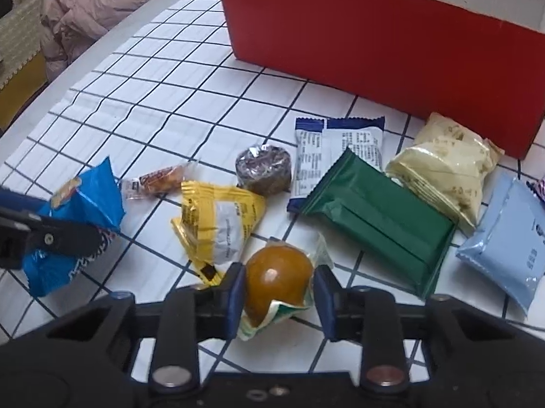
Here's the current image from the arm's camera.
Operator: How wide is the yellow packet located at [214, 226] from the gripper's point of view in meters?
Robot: ~0.040 m
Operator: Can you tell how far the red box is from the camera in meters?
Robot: ~0.204 m
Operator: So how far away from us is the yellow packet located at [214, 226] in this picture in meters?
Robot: ~0.195 m
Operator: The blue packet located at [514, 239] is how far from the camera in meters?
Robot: ~0.180 m
